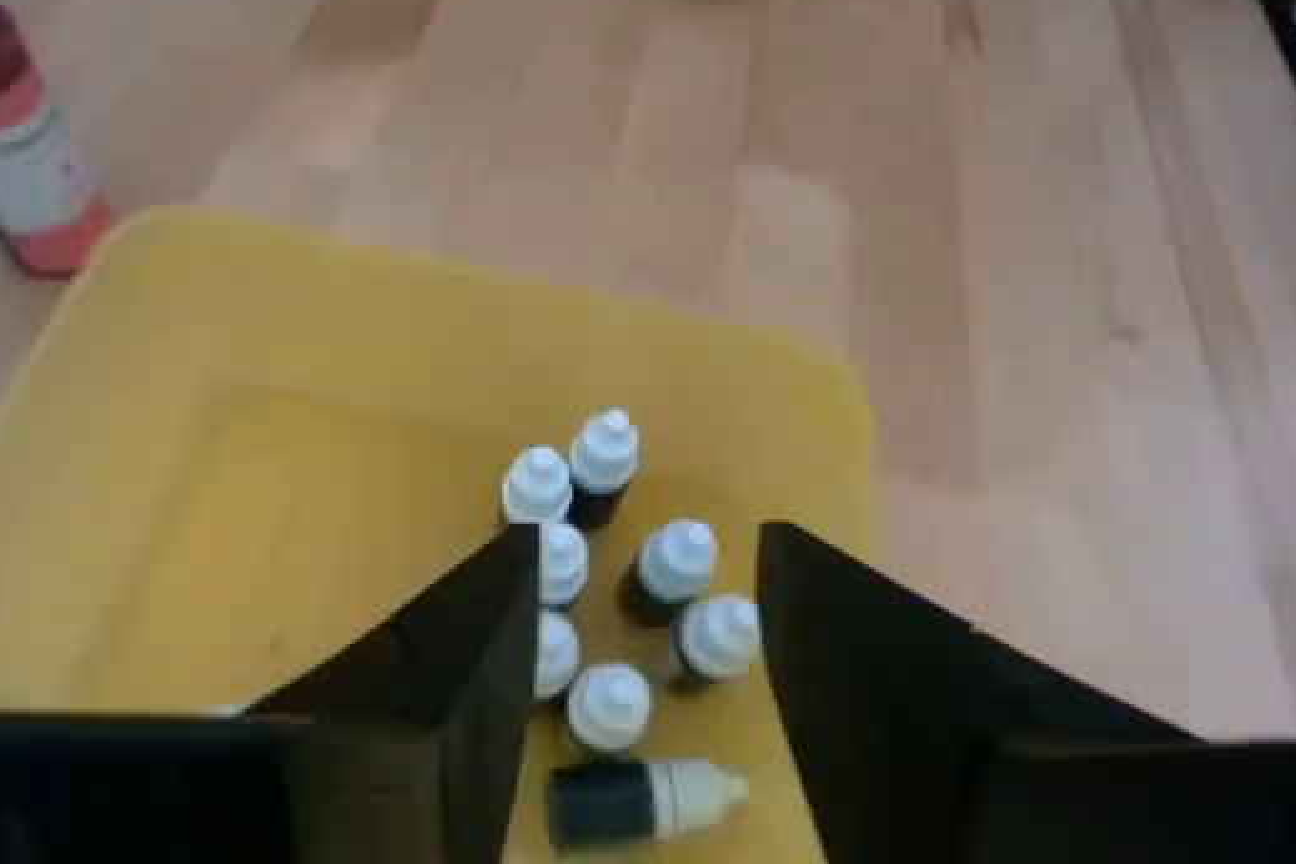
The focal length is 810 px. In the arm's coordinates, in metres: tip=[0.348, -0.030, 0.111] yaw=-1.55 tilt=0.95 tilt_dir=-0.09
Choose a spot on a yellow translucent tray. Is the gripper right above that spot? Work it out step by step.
Yellow translucent tray: at (253, 253)
Going straight down, the gripper lands at: (523, 751)
Gap right in the image: about -0.083 m
Gap up in the image: about 0.112 m
Image right, in the arm's axes = (cos(yaw), sin(yaw)) = (cos(-1.55), sin(-1.55)) = (0.021, -1.000)
Image up, in the arm's axes = (-sin(yaw), cos(yaw)) = (1.000, 0.021)
Move = gap right * image right + gap up * image up = -0.083 * (0.021, -1.000) + 0.112 * (1.000, 0.021) = (0.110, 0.085) m
New position = tip + move = (0.348, -0.030) + (0.110, 0.085) = (0.458, 0.055) m
Distance to move = sqrt(0.110^2 + 0.085^2) = 0.139 m
Lined up (within 0.02 m)? 0.139 >= 0.02, so no
